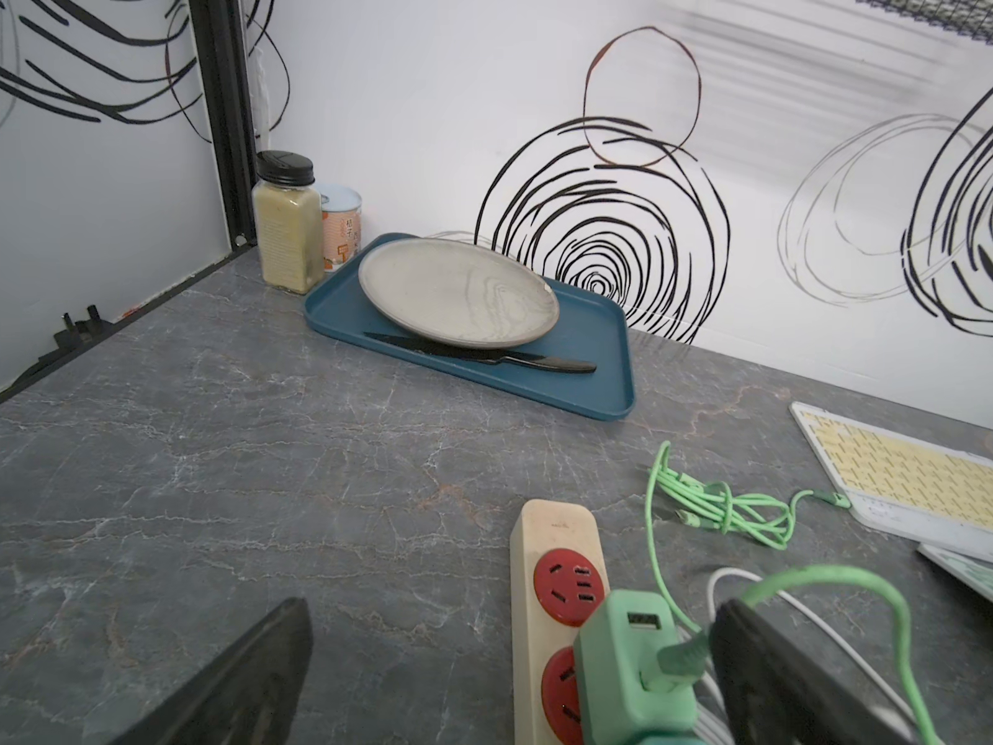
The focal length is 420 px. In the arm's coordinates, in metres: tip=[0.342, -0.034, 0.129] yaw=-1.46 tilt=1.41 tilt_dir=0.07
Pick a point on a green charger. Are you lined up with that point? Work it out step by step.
Green charger: at (630, 672)
Where the gripper would land if lowered vertically: below the image
Error right in the image ≈ 0.052 m
Error up in the image ≈ 0.010 m
Image right, in the arm's axes = (cos(yaw), sin(yaw)) = (cos(-1.46), sin(-1.46)) = (0.111, -0.994)
Image up, in the arm's axes = (-sin(yaw), cos(yaw)) = (0.994, 0.111)
Move = error right × image right + error up × image up = 0.052 × (0.111, -0.994) + 0.010 × (0.994, 0.111) = (0.016, -0.051) m
Goal = tip + move = (0.342, -0.034) + (0.016, -0.051) = (0.358, -0.085) m
Distance to move = √(0.016² + (-0.051)²) = 0.053 m
Lined up (within 0.02 m)? 0.053 ≥ 0.02, so no
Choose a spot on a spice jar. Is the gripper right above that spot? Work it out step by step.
Spice jar: at (286, 225)
Where the gripper would land if lowered vertically: below the image
Error right in the image ≈ -0.183 m
Error up in the image ≈ 0.308 m
Image right, in the arm's axes = (cos(yaw), sin(yaw)) = (cos(-1.46), sin(-1.46)) = (0.111, -0.994)
Image up, in the arm's axes = (-sin(yaw), cos(yaw)) = (0.994, 0.111)
Move = error right × image right + error up × image up = -0.183 × (0.111, -0.994) + 0.308 × (0.994, 0.111) = (0.286, 0.216) m
Goal = tip + move = (0.342, -0.034) + (0.286, 0.216) = (0.628, 0.182) m
Distance to move = √(0.286² + 0.216²) = 0.358 m
Lined up (within 0.02 m)? 0.358 ≥ 0.02, so no
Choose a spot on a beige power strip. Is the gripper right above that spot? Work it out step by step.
Beige power strip: at (555, 534)
Where the gripper would land if lowered vertically: below the image
Error right in the image ≈ 0.049 m
Error up in the image ≈ 0.091 m
Image right, in the arm's axes = (cos(yaw), sin(yaw)) = (cos(-1.46), sin(-1.46)) = (0.111, -0.994)
Image up, in the arm's axes = (-sin(yaw), cos(yaw)) = (0.994, 0.111)
Move = error right × image right + error up × image up = 0.049 × (0.111, -0.994) + 0.091 × (0.994, 0.111) = (0.096, -0.039) m
Goal = tip + move = (0.342, -0.034) + (0.096, -0.039) = (0.438, -0.073) m
Distance to move = √(0.096² + (-0.039)²) = 0.104 m
Lined up (within 0.02 m)? 0.104 ≥ 0.02, so no
